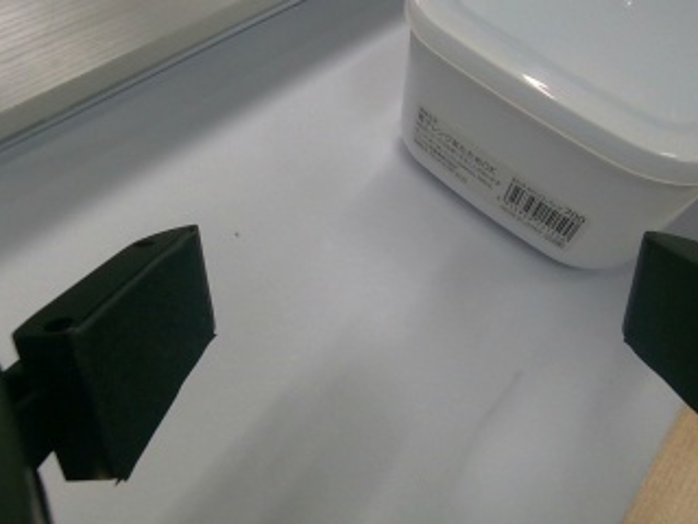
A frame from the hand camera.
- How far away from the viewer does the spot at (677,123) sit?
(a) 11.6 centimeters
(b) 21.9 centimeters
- (a) 11.6 centimeters
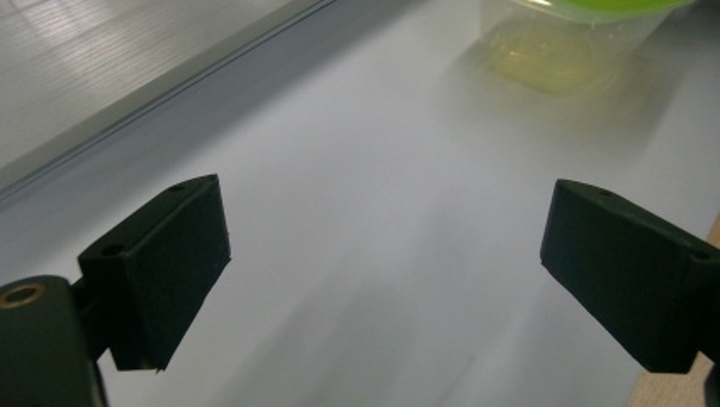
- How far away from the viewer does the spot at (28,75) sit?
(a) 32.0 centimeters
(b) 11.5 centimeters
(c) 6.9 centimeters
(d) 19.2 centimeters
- (d) 19.2 centimeters
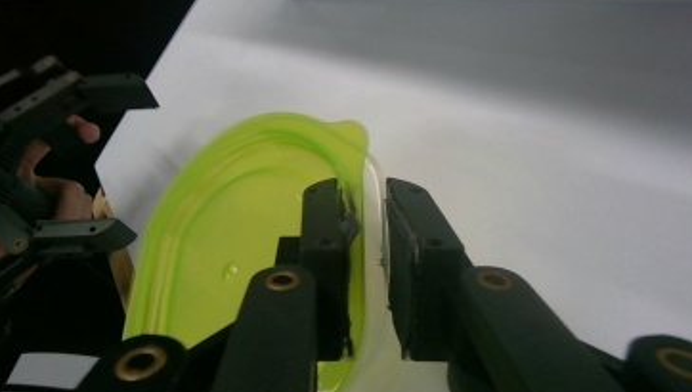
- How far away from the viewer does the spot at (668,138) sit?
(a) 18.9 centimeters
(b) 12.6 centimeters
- (b) 12.6 centimeters
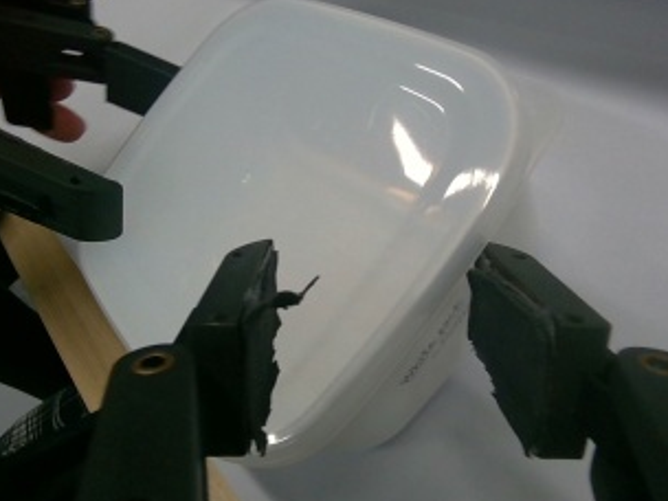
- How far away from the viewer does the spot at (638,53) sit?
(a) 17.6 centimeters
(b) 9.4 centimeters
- (a) 17.6 centimeters
